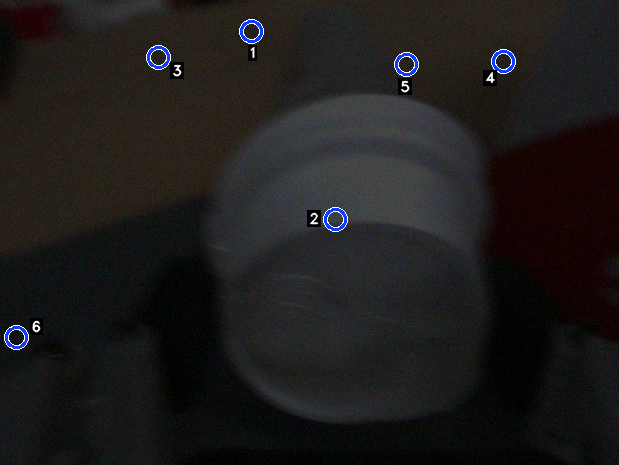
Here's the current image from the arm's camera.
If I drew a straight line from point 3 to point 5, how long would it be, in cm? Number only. 24.5
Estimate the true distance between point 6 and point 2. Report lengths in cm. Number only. 18.8
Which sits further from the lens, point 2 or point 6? point 6
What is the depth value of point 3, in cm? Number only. 31.3
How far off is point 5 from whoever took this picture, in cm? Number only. 29.3
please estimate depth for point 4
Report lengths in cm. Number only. 29.1
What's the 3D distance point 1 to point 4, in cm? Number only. 25.4
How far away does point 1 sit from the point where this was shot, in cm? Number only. 33.8
